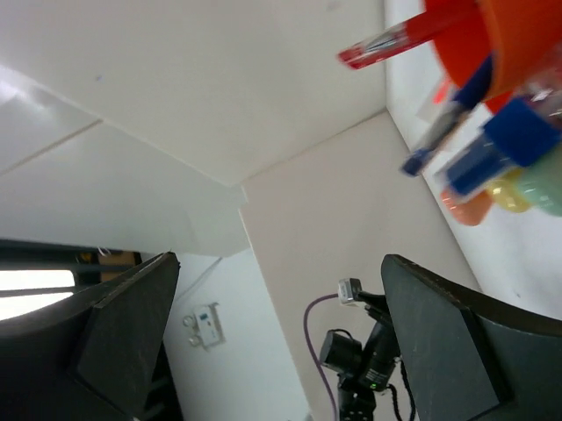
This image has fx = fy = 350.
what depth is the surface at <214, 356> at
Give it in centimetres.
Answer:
214.4 centimetres.
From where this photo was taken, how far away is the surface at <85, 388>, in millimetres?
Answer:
80 millimetres.
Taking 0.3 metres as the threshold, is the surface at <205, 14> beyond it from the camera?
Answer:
Yes.
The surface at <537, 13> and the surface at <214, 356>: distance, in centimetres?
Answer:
230.8 centimetres.
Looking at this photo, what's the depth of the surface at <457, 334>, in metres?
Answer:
0.084 metres.
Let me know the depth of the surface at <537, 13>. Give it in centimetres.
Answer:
11.2 centimetres.
